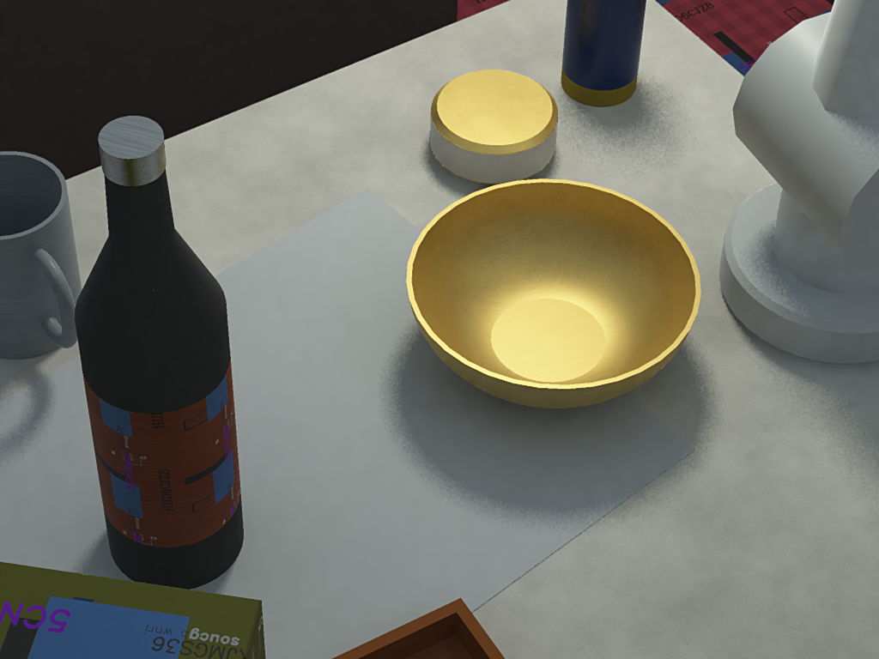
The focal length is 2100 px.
1. Is the mug seen at <35, 258> nearer the camera than the bottle seen at <158, 378>, or is it the reverse? Reply in plain English.
It looks like the bottle is nearer.
2. Tell me the distance from the viewpoint to the bowl seen at <553, 292>. Reply in plain English.
Estimated at 1.32 m.
3. Compute the depth of pixel <777, 468> in camera coordinates. Reply in plain English.
Roughly 1.23 m from the viewpoint.
4. What's the distance between the bottle seen at <158, 378> and the bowl seen at <553, 292>? Reply in plain English.
About 0.36 m.
